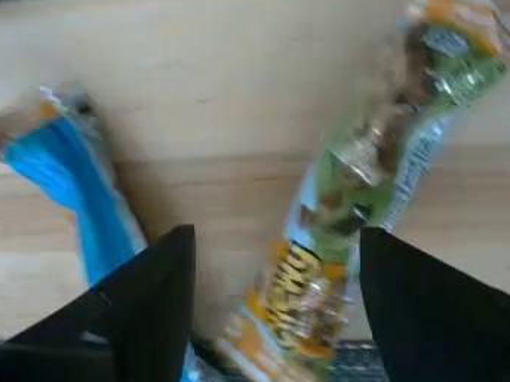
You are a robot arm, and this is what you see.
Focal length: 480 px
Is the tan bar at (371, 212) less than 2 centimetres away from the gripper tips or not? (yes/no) no
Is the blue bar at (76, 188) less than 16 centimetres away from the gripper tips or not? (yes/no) yes
